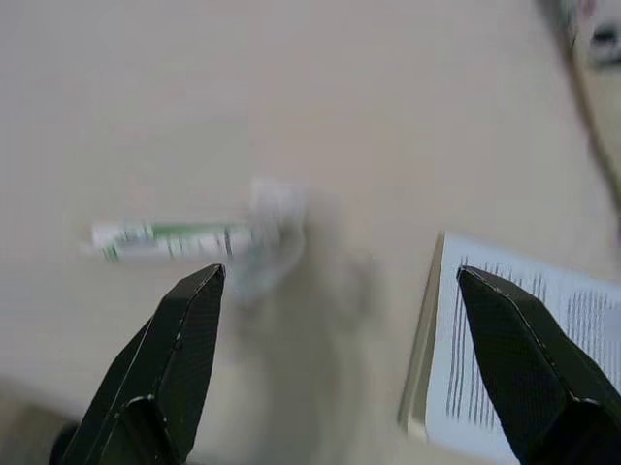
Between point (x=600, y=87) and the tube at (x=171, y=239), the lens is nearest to the tube at (x=171, y=239).
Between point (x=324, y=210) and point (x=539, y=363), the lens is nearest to point (x=539, y=363).
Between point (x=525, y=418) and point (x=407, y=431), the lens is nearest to point (x=525, y=418).
